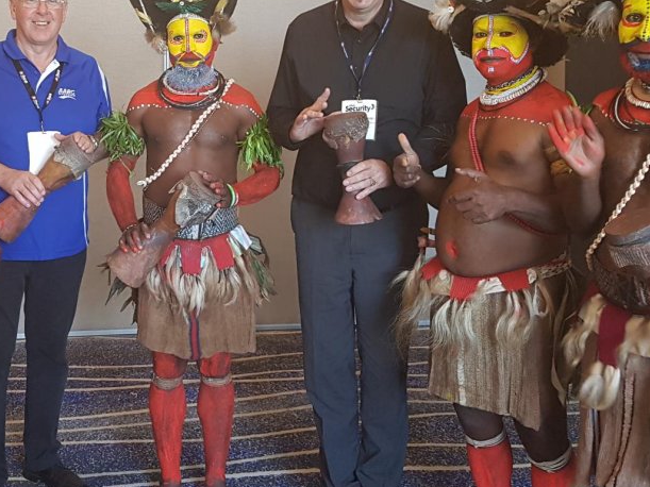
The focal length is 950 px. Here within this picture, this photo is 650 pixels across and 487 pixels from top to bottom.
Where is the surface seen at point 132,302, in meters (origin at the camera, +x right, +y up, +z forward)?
(-0.66, -0.20, 3.23)

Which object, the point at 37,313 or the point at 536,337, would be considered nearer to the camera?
the point at 536,337

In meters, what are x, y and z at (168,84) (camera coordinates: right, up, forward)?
(-0.50, 0.51, 3.00)

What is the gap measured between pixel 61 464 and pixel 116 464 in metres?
0.23

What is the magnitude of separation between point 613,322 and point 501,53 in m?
0.78

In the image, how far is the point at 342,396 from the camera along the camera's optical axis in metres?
3.17

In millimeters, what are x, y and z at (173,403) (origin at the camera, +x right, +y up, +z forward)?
(-503, -533, 3164)

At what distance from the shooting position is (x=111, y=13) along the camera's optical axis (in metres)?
5.19

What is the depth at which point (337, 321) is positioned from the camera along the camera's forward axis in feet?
10.4

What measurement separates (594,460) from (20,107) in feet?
6.75

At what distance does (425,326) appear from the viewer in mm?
4013

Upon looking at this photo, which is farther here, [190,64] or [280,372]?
[280,372]

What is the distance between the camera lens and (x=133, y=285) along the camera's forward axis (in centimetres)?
297

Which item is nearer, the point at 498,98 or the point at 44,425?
the point at 498,98

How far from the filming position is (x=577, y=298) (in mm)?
2760

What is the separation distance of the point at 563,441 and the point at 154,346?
4.10 ft

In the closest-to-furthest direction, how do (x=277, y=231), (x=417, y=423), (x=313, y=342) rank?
(x=313, y=342)
(x=417, y=423)
(x=277, y=231)

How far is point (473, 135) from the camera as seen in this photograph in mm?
2761

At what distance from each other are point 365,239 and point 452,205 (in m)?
0.47

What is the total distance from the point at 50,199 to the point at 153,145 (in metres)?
0.45

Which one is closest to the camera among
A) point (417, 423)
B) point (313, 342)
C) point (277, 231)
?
point (313, 342)

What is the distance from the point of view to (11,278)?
3.16 meters

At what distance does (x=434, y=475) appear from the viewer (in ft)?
11.8
